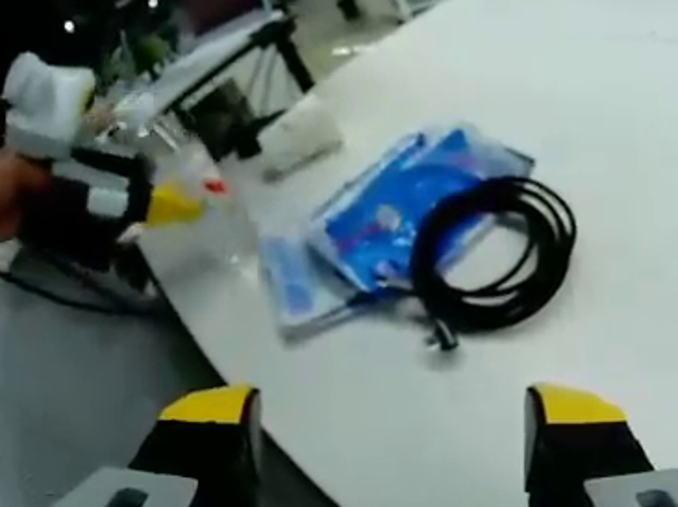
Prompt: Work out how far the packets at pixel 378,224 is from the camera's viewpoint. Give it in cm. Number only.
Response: 26.9

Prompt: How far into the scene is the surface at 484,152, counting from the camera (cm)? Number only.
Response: 26.6

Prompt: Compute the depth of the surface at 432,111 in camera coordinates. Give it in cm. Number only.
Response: 39.9

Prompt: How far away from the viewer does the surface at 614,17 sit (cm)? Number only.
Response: 38.2

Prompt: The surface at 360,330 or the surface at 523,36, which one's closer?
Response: surface at 360,330

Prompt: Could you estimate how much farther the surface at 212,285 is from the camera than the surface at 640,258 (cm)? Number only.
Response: 17.8

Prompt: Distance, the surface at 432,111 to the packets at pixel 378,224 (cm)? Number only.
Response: 20.1

